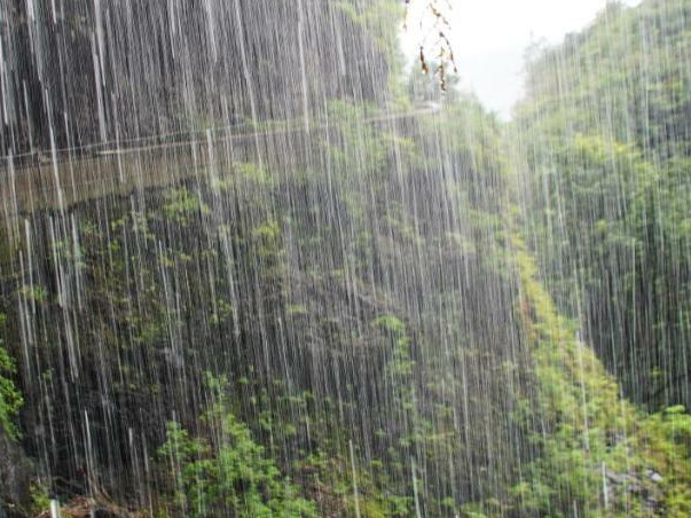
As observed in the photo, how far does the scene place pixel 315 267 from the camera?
12819 millimetres

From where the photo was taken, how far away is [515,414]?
45.2ft

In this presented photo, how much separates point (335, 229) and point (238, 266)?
329cm

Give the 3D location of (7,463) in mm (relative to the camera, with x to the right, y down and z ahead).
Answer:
(-3094, 1864, 6468)

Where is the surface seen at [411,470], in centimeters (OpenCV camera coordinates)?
(97, 319, 1126)

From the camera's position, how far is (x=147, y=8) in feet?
40.4

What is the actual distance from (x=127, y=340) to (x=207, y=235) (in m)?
2.67

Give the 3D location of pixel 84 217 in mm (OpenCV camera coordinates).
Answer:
(-3340, -537, 8988)

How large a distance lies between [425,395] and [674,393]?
31.0 ft

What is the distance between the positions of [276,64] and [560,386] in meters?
9.23

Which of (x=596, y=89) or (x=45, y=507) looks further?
(x=596, y=89)

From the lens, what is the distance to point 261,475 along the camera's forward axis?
9.06 m

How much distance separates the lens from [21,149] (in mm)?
10291

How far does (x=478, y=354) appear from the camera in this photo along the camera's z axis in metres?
14.5

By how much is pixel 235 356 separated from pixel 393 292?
4.91 meters

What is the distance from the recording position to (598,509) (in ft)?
40.2

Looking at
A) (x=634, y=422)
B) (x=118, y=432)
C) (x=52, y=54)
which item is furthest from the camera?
(x=634, y=422)

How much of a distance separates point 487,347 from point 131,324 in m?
8.20

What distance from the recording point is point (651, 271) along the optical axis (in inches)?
844

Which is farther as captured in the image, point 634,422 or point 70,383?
point 634,422

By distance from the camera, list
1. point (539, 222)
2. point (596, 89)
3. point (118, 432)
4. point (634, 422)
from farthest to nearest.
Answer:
point (596, 89) → point (539, 222) → point (634, 422) → point (118, 432)

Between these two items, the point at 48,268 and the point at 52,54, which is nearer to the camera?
the point at 48,268

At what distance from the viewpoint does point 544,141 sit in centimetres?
2824
